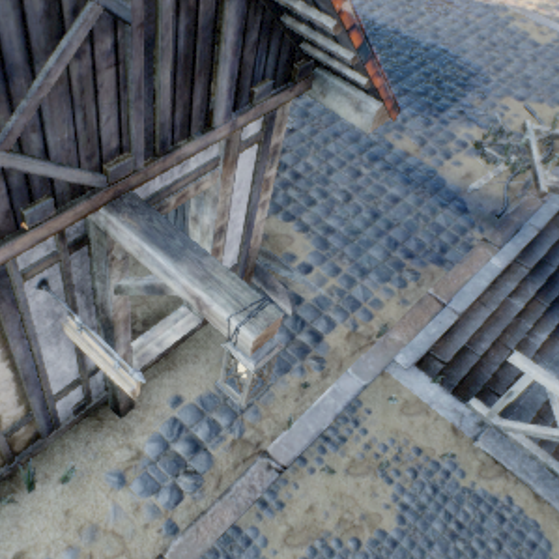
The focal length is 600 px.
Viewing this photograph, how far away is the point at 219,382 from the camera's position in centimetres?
421

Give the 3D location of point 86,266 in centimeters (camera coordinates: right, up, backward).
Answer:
(-149, 8, -450)

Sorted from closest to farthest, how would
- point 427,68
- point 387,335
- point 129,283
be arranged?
point 129,283, point 387,335, point 427,68

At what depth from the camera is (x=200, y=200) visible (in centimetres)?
555

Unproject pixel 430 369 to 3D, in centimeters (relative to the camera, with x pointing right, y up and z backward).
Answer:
(178, -111, -730)

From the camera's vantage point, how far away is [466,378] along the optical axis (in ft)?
25.5

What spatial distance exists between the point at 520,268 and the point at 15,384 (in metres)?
6.86

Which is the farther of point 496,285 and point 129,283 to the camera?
point 496,285

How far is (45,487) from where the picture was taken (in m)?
5.40

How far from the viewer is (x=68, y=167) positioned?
3319mm

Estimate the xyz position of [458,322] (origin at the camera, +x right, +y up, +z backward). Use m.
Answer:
(2.26, -0.59, -7.85)

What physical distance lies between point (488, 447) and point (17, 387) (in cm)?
485

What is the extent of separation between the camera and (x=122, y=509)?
5402mm

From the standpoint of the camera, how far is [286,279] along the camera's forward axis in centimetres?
759

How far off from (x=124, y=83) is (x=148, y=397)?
374 centimetres

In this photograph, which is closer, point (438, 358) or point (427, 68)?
point (438, 358)

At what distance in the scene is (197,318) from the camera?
6.78 metres

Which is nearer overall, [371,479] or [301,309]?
[371,479]

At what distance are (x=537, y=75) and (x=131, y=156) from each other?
33.9ft

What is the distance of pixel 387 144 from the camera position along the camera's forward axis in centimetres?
972

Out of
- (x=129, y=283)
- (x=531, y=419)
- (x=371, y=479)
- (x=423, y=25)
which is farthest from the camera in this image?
(x=423, y=25)

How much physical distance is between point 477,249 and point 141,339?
4.76 m

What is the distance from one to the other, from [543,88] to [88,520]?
1065 centimetres
